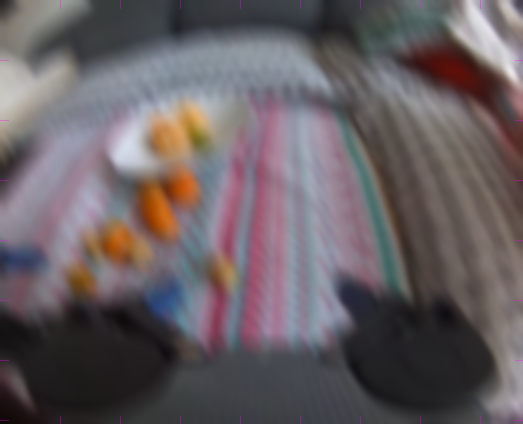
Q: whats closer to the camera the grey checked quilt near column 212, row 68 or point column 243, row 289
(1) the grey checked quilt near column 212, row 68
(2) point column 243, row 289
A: 2
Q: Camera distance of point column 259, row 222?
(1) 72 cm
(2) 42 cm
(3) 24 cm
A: 3
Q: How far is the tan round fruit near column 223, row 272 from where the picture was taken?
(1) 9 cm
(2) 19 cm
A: 2
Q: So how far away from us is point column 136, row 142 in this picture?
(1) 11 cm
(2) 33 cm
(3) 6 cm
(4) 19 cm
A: 2
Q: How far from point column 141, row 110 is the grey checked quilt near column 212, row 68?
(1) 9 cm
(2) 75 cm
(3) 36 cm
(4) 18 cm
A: 4
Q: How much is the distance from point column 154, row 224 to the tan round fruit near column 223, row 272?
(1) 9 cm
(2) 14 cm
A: 1
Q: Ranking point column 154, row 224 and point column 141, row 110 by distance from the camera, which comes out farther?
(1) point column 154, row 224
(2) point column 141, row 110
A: 2
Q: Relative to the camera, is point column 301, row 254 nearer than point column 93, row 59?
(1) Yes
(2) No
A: 1
